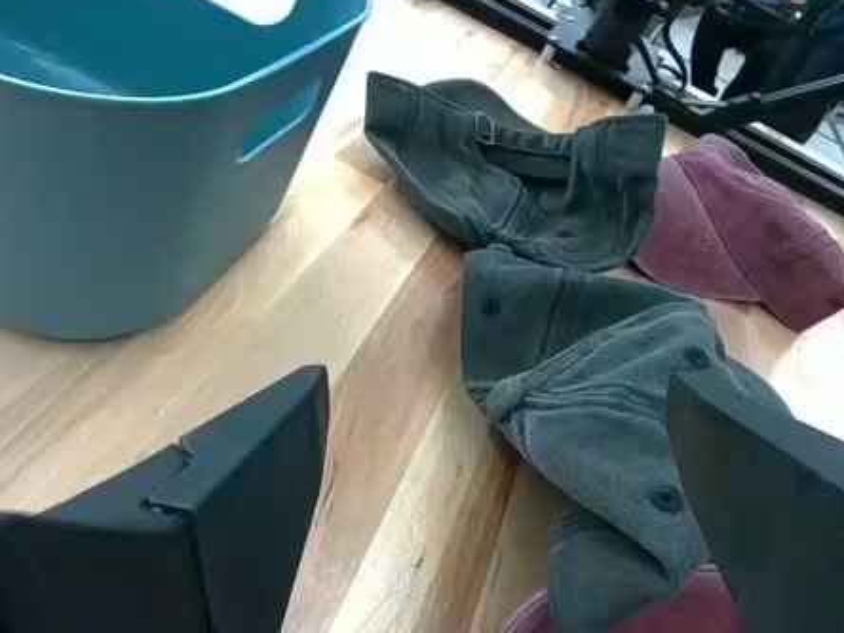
Input: Would a move to the left bring the gripper in line with the dark grey hat @ (x=521, y=187)?
Output: No
Input: Is the dark grey hat @ (x=521, y=187) still farther away than 80 cm along the line the tool tip is pointing?
Output: No
